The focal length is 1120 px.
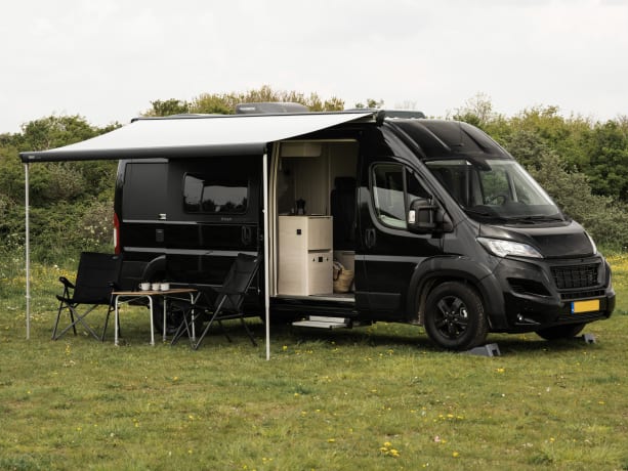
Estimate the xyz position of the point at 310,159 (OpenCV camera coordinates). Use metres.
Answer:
(-0.04, -0.89, 13.12)

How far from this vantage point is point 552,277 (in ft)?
35.2

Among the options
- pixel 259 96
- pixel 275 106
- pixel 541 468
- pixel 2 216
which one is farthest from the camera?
pixel 259 96

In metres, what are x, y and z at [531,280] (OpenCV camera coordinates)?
(2.06, 0.42, 10.64)

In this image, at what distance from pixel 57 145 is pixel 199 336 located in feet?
72.5

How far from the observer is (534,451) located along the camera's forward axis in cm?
704

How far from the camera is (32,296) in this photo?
17.2m

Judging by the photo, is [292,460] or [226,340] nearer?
[292,460]

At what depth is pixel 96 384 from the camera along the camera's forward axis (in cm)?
961

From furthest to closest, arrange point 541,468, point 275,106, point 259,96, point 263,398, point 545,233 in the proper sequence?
point 259,96, point 275,106, point 545,233, point 263,398, point 541,468

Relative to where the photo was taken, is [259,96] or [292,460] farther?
[259,96]

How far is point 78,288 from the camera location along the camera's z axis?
12.8 metres

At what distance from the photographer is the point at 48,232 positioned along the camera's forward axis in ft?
85.2

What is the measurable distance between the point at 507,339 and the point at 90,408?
547cm

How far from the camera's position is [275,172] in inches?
487

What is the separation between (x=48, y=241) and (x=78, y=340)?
13.0 meters

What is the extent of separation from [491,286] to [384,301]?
128 cm

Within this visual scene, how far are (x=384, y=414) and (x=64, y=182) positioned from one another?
22.4 m

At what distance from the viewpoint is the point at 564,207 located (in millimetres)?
27981

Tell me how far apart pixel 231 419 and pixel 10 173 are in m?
22.0

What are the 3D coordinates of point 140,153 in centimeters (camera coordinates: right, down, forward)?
(-178, -85, 1158)

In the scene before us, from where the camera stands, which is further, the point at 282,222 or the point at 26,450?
the point at 282,222

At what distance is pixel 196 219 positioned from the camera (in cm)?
1273
